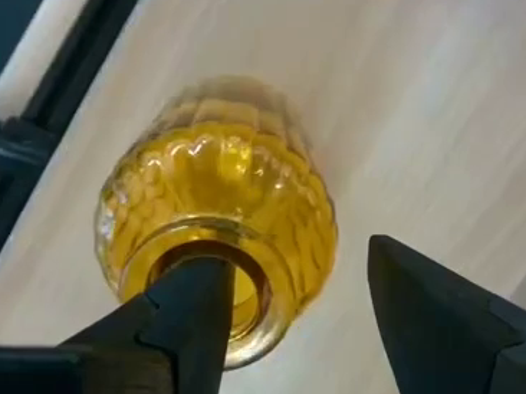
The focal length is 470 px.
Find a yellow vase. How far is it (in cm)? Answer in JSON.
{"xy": [213, 191], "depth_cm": 10.7}
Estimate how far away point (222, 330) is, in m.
0.087
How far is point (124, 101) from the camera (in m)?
0.187
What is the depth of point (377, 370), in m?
0.202
